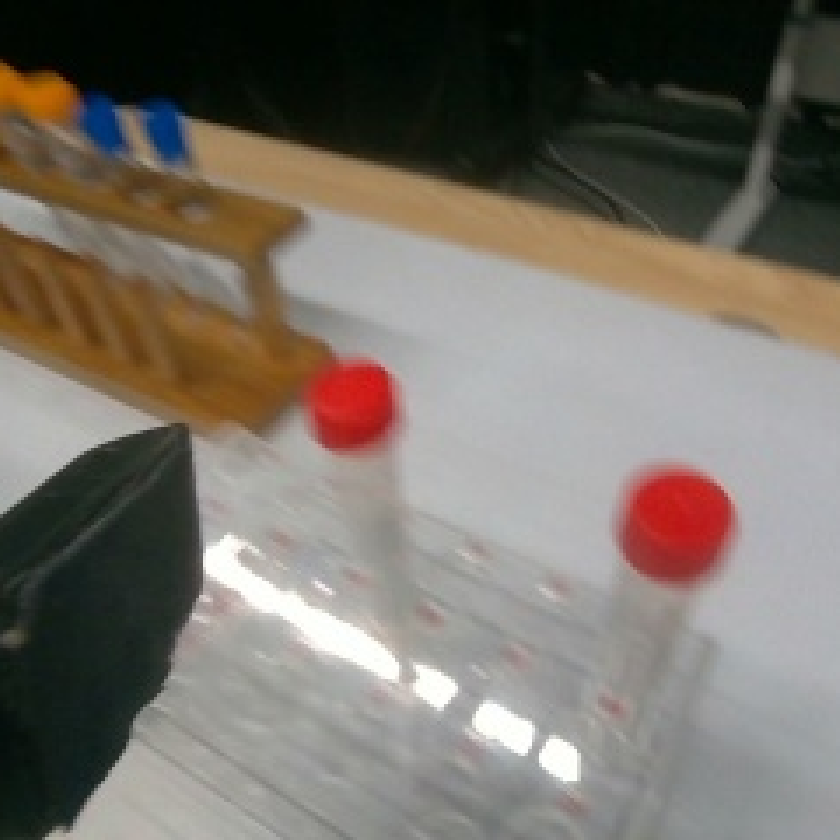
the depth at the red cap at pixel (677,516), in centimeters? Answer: Roughly 14.0 centimeters.
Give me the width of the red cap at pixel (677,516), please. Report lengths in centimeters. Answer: Looks like 1.7 centimeters.
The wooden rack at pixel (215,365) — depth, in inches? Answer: Looks like 13.8 inches.
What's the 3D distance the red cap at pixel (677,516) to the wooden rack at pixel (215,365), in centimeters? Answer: ~26.2 centimeters
